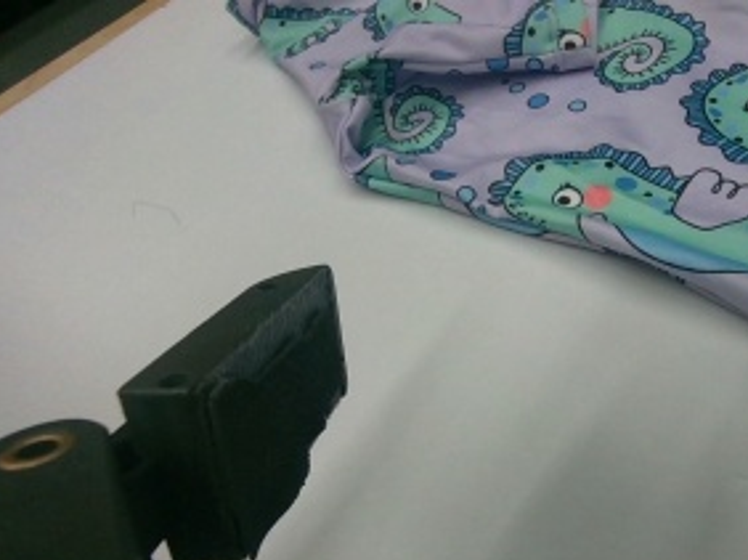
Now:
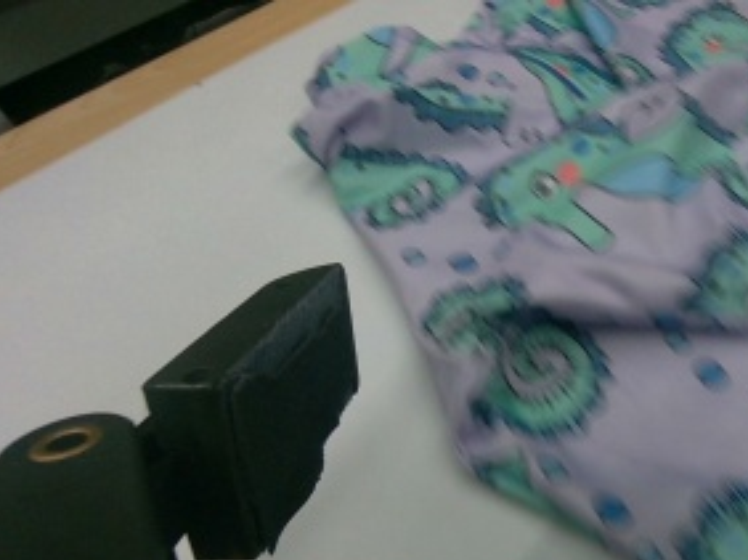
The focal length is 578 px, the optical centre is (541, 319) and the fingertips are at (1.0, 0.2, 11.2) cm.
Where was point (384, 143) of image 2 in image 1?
[299, 3]
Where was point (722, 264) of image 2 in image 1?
[538, 14]
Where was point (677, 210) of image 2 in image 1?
out of view
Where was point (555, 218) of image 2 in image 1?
[422, 19]
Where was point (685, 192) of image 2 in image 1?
out of view
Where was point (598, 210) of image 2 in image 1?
[454, 6]
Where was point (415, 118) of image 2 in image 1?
out of view
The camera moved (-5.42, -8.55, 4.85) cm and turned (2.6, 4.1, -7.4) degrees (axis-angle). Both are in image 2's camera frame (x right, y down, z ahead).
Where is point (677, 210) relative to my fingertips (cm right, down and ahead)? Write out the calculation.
In image 1: out of view, so can't triangulate
Depth ≈ 18.6 cm
Right of the camera = (x - centre x) * depth / focal length = (677 - 541) * 18.6 / 578 = 4.4 cm
Down from the camera = (y - centre y) * depth / focal length = (210 - 319) * 18.6 / 578 = -3.5 cm
From the fingertips = (right, down, depth) - fingertips = (4.4, -3.5, 18.6) - (1.0, 0.2, 11.2) = (3.4, -3.7, 7.4) cm
Would the fingertips close on that exact spot? no
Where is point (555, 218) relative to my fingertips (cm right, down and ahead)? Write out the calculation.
In image 1: (422, 19)
Lens distortion: small
Without the rotation = (422, 19) rotated by (-2.6, -4.1, 7.4) degrees = (420, 32)
Shift in y = 32 - 218 = -186 px
Pixels from centre = 32 - 319 = -287 px
Depth = (focal length * move down - pixels from centre * move ahead) / shift = (578 * (-8.55) - (-287) * 4.85) / (-186) = (-4941.9 - (-1391.95)) / (-186) = -3549.95 / (-186) = 19.1 cm
Right of the camera = (x - centre x) * depth / focal length = (555 - 541) * 19.1 / 578 = 0.5 cm
Down from the camera = (y - centre y) * depth / focal length = (218 - 319) * 19.1 / 578 = -3.3 cm
From the fingertips = (right, down, depth) - fingertips = (0.5, -3.3, 19.1) - (1.0, 0.2, 11.2) = (-0.5, -3.5, 7.9) cm
Would the fingertips close on that exact spot? no
